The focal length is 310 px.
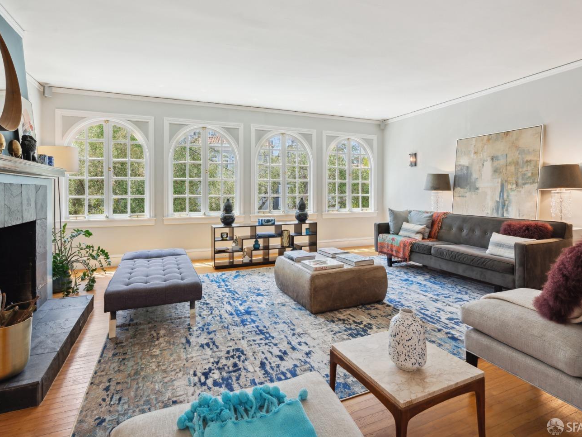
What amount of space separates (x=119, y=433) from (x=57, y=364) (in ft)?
4.45

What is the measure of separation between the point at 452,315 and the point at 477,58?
296 cm

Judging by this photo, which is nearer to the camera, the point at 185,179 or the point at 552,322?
the point at 552,322

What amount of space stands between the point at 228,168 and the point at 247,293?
2.80m

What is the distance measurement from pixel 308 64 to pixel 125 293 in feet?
10.7

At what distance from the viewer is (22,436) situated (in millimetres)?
1442

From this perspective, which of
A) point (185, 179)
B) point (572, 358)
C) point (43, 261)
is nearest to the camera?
point (572, 358)

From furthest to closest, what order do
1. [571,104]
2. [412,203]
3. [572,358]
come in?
1. [412,203]
2. [571,104]
3. [572,358]

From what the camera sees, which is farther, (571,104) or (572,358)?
(571,104)

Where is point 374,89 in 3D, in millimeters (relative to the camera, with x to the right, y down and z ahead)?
(1260, -1965, 4823)

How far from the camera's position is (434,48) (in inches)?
138

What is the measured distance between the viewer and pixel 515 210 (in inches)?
178

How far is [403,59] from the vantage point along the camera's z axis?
12.3 feet

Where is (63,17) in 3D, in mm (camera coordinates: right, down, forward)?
(-2066, -1821, 2758)

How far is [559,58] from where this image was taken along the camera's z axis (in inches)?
150

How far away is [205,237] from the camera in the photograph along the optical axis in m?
5.40

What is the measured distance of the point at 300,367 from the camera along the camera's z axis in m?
2.03

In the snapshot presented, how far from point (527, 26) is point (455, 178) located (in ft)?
8.73

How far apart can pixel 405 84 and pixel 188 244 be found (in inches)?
166

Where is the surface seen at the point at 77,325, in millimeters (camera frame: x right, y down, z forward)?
(-1702, 852, 2431)

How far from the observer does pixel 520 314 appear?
5.58 feet

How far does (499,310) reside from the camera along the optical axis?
180 centimetres

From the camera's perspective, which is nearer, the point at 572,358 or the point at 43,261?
the point at 572,358
